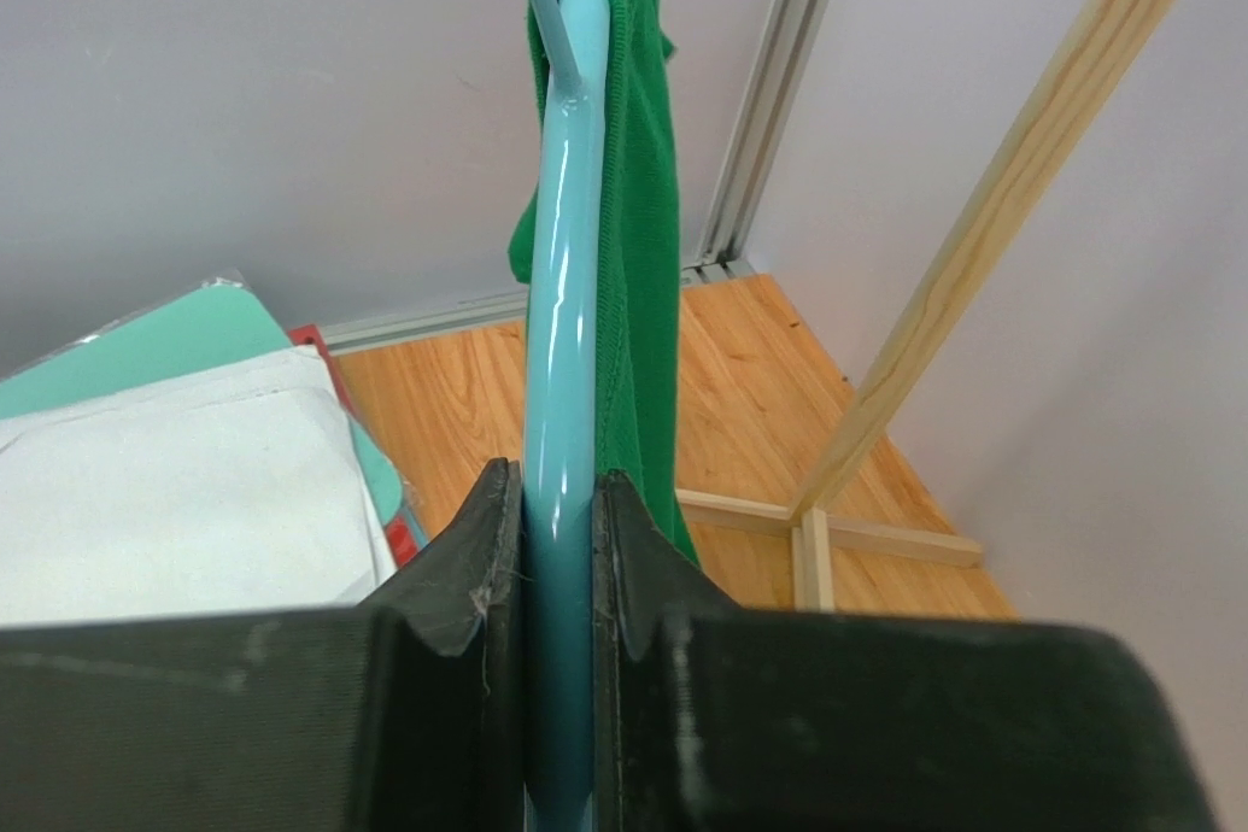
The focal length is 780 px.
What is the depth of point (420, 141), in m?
0.629
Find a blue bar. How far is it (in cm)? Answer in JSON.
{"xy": [563, 281], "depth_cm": 13.1}
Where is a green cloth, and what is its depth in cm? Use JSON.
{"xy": [639, 200], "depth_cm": 17.2}
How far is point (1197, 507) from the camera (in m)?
0.431
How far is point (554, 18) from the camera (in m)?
0.145
